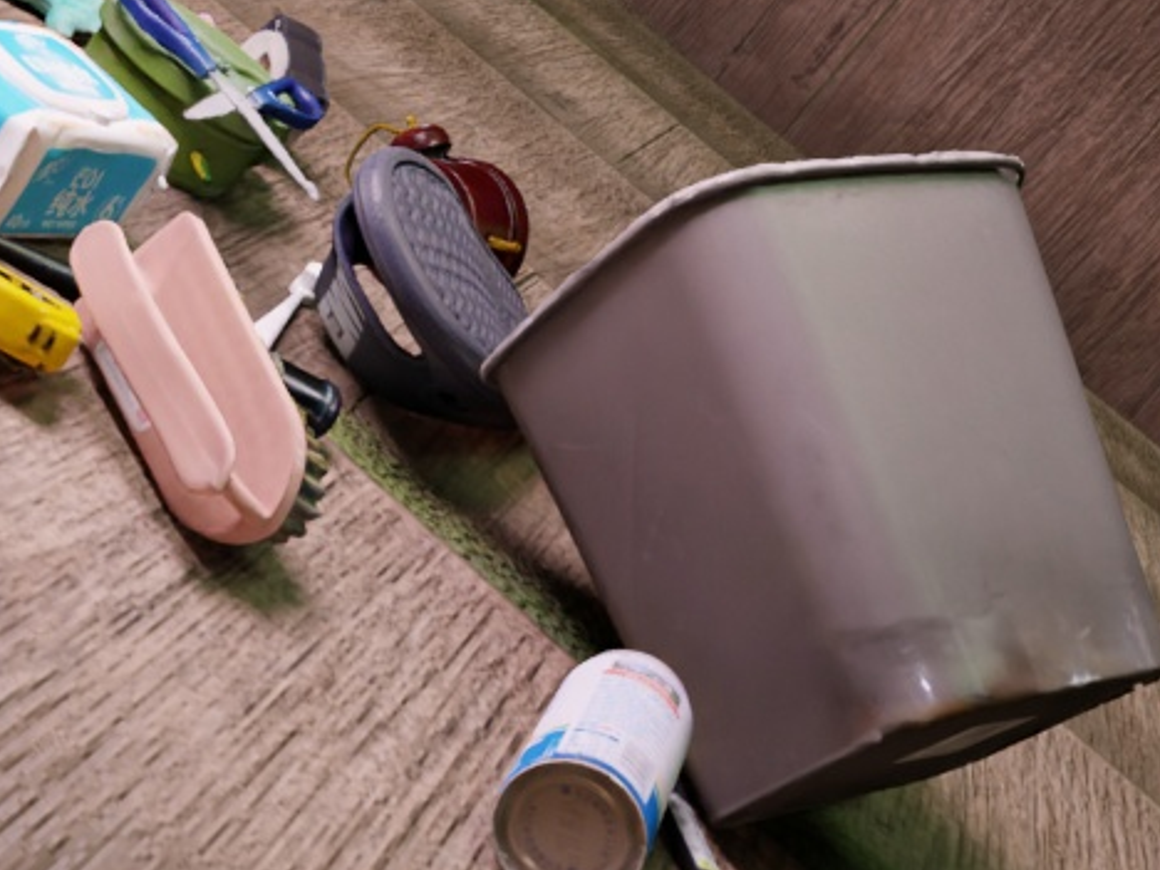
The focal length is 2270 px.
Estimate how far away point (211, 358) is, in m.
0.81
